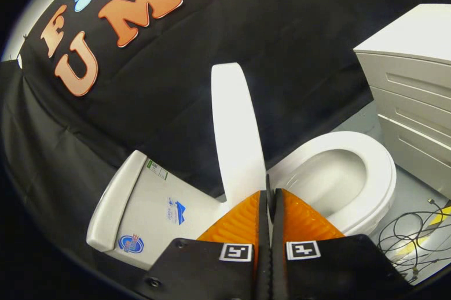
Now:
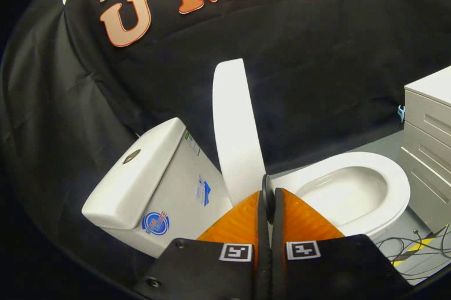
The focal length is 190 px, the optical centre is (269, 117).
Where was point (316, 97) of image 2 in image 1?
[281, 87]
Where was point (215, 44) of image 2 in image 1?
[163, 65]
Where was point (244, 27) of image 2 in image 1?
[183, 40]
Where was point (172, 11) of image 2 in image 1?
[113, 48]
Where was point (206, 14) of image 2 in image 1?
[144, 40]
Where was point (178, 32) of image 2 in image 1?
[124, 66]
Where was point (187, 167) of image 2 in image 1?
[153, 193]
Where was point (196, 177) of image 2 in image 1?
[165, 199]
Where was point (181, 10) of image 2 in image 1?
[119, 44]
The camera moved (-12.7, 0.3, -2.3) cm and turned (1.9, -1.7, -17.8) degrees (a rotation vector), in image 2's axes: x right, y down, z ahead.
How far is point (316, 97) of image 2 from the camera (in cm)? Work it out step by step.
In image 1: (281, 87)
Lens distortion: too large to triangulate
Depth ≈ 107.8 cm
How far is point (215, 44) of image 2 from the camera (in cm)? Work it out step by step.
In image 1: (163, 65)
Lens distortion: too large to triangulate
Depth ≈ 83.5 cm
